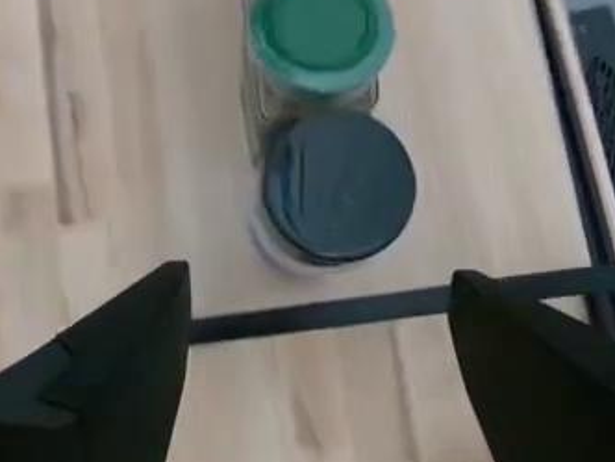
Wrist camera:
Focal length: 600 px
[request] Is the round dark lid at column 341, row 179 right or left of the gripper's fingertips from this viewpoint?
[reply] Right.
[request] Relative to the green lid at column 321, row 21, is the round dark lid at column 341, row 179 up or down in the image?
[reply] Down.
